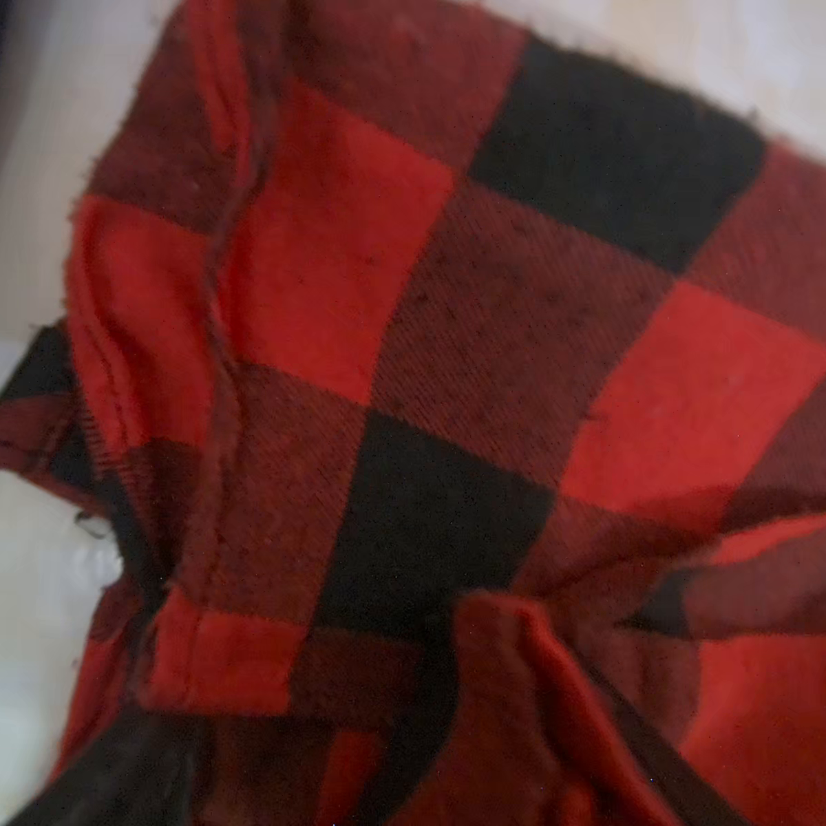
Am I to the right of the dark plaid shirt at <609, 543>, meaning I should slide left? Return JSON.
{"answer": false}

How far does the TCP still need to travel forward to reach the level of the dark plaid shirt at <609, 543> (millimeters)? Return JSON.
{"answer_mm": 12}

